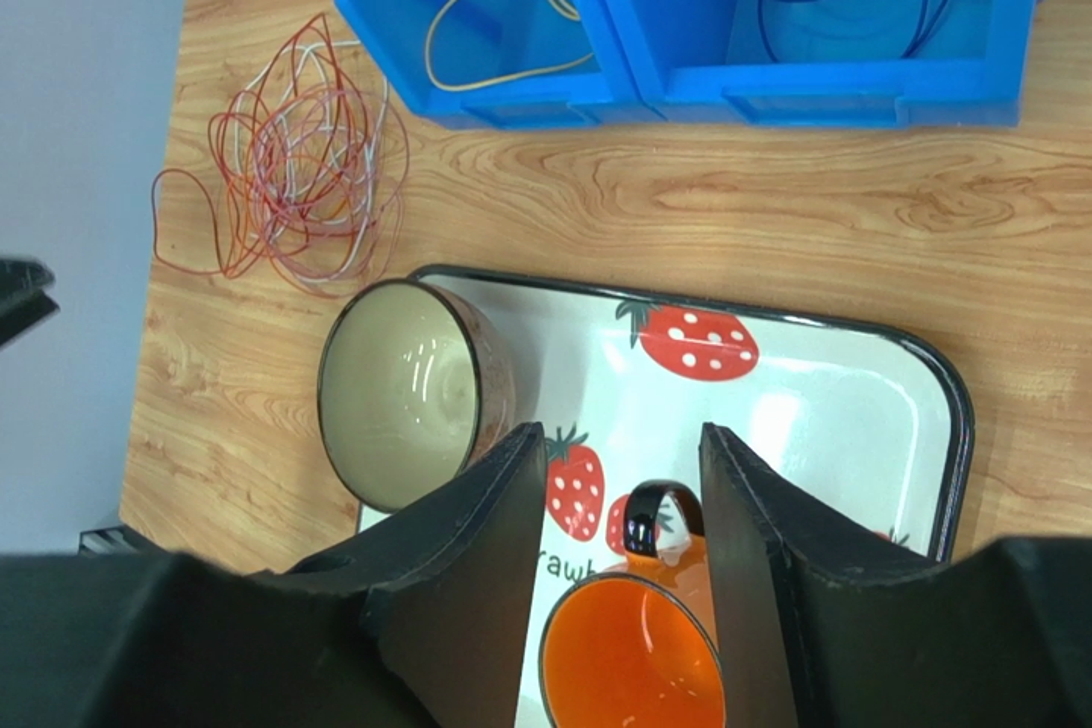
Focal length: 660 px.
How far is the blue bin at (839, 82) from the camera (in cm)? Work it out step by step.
Actual size ≈ 14.9 cm
Edges: (630, 63), (1024, 63)
Apparent size = 1024 − 630 = 394 px
Distance from the camera = focal length × actual size ÷ apparent size = 660 × 14.9 ÷ 394 = 25.0 cm
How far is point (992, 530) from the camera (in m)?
0.271
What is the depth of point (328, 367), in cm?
39.0
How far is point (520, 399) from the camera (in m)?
0.395
